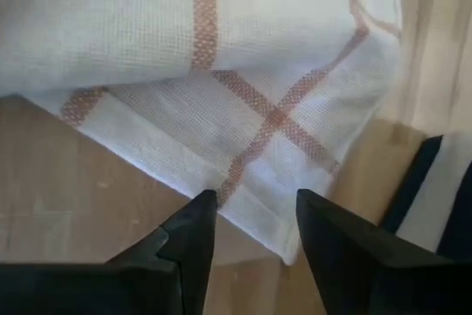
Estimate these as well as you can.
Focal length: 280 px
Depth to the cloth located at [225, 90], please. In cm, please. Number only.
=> 11.1
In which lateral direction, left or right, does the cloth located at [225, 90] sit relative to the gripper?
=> left
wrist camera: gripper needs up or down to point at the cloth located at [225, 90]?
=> up
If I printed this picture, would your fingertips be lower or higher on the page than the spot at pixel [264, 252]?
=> higher
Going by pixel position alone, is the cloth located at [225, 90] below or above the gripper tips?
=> above
